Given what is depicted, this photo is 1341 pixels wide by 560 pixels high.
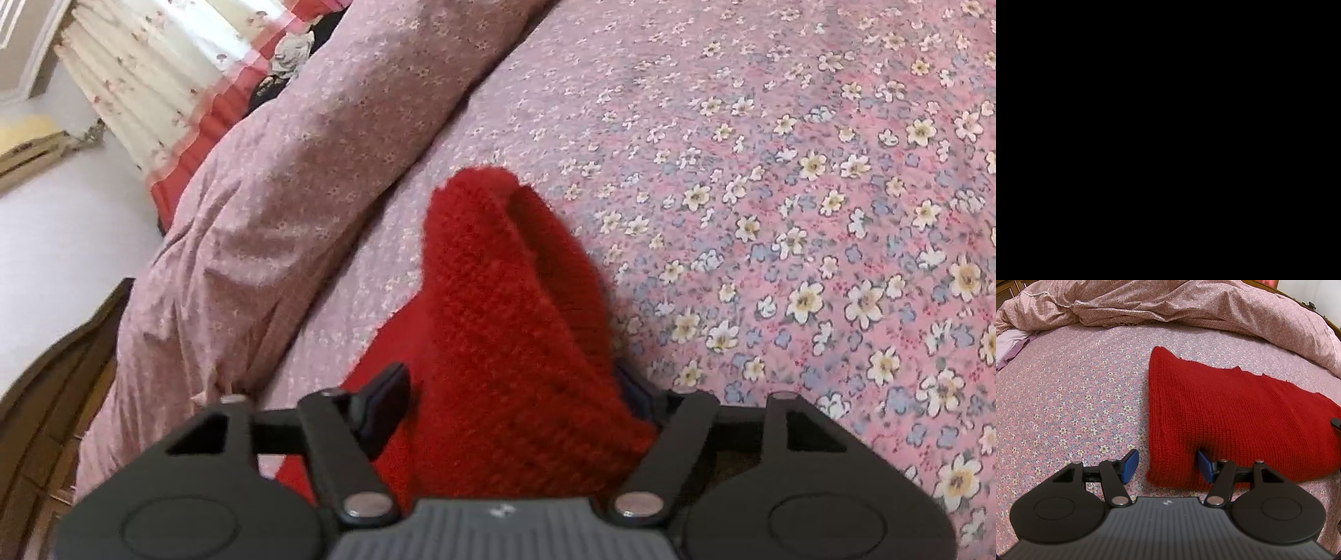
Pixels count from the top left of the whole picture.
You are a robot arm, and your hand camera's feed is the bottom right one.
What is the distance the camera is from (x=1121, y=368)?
292 millimetres

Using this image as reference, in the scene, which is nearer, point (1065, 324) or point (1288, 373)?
point (1288, 373)

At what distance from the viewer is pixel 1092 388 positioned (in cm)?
24.9

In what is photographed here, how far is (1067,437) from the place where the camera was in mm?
186

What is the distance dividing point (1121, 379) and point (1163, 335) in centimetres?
20.5

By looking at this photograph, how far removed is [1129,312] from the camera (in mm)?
378

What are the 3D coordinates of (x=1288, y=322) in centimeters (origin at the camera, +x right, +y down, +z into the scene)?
(41.1, -32.0, 36.4)

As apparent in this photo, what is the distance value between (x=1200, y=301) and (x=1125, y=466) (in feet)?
1.499

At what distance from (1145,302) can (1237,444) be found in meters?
0.451

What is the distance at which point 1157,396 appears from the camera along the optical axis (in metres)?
0.181

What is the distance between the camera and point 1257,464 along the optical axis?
0.090m

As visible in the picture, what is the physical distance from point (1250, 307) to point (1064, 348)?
554 mm

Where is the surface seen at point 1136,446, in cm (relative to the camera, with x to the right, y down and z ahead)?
(-3.9, 3.8, 19.2)

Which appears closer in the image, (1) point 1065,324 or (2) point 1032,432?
(2) point 1032,432

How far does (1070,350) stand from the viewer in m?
0.330

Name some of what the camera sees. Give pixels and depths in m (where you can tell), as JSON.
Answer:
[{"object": "red knitted garment", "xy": [1222, 418]}, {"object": "crumpled pink duvet", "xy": [1190, 306], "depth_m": 0.366}, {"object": "floral bedsheet", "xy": [1071, 398], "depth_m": 0.232}, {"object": "pale purple cloth", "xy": [1009, 346]}]

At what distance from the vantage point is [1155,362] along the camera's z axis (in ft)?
0.751

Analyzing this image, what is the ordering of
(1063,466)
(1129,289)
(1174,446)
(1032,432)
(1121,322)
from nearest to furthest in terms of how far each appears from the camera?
1. (1174,446)
2. (1063,466)
3. (1032,432)
4. (1129,289)
5. (1121,322)
